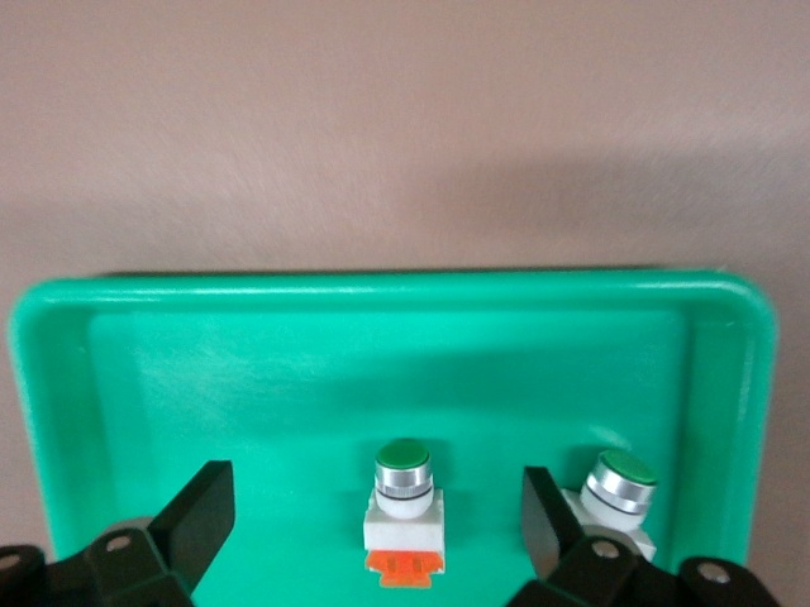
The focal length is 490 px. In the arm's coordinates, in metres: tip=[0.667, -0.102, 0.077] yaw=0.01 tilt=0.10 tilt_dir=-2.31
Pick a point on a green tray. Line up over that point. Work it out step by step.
Green tray: at (285, 376)
Going straight down, the gripper lands at: (400, 406)
Gap right in the image ~ -0.057 m
Gap up in the image ~ 0.016 m
Image right, in the arm's axes = (cos(yaw), sin(yaw)) = (cos(0.01), sin(0.01)) = (1.000, 0.010)
Image up, in the arm's axes = (-sin(yaw), cos(yaw)) = (-0.010, 1.000)
Move = gap right * image right + gap up * image up = -0.057 * (1.000, 0.010) + 0.016 * (-0.010, 1.000) = (-0.057, 0.015) m
Goal = tip + move = (0.667, -0.102) + (-0.057, 0.015) = (0.610, -0.087) m
Length of the move = sqrt((-0.057)**2 + 0.015**2) = 0.059 m
Lined up to begin with (within 0.02 m)? 0.059 >= 0.02, so no
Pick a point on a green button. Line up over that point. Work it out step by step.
Green button: at (403, 454)
Going straight down, the gripper lands at: (400, 406)
Gap right in the image ~ 0.002 m
Gap up in the image ~ -0.019 m
Image right, in the arm's axes = (cos(yaw), sin(yaw)) = (cos(0.01), sin(0.01)) = (1.000, 0.010)
Image up, in the arm's axes = (-sin(yaw), cos(yaw)) = (-0.010, 1.000)
Move = gap right * image right + gap up * image up = 0.002 * (1.000, 0.010) + (-0.019) * (-0.010, 1.000) = (0.002, -0.019) m
Goal = tip + move = (0.667, -0.102) + (0.002, -0.019) = (0.669, -0.121) m
Length of the move = sqrt(0.002**2 + (-0.019)**2) = 0.019 m
Lined up to begin with (within 0.02 m)? 0.019 < 0.02, so yes
